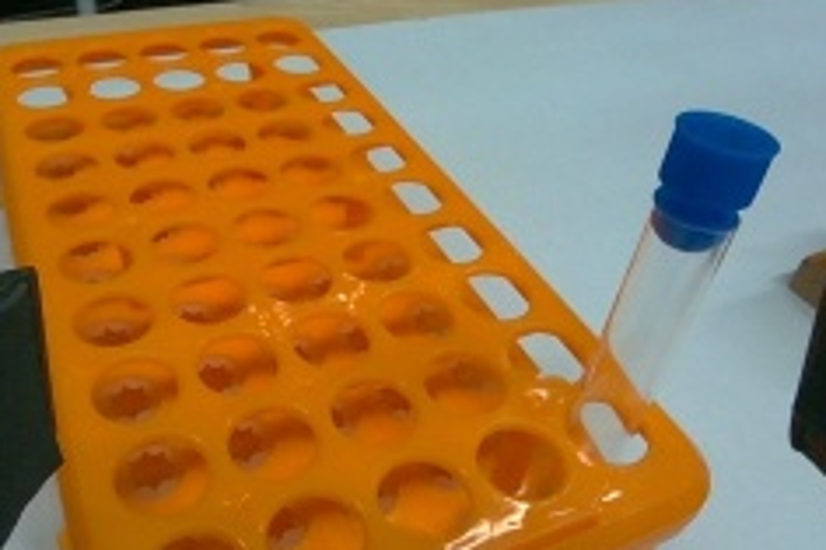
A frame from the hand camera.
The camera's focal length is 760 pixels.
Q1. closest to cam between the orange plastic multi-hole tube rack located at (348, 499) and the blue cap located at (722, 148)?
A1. the blue cap

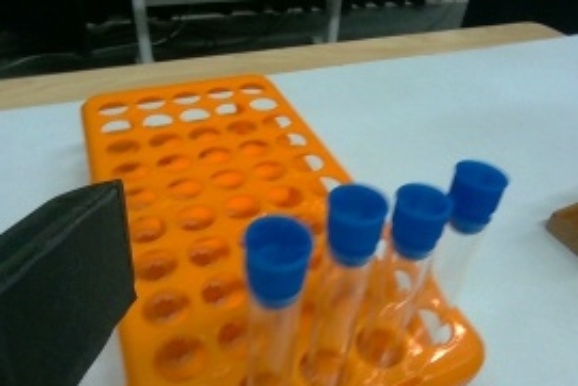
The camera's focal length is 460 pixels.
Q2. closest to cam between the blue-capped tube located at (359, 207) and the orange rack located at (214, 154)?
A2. the blue-capped tube

